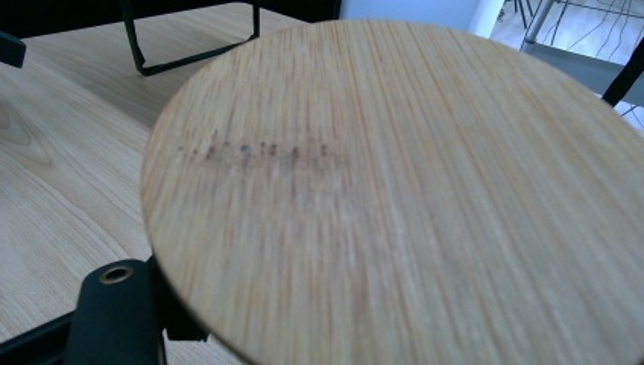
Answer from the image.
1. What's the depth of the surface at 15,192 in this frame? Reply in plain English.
Estimated at 239 mm.
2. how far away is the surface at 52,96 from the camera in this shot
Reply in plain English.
Estimated at 343 mm.
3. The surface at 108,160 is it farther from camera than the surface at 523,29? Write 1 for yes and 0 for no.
0
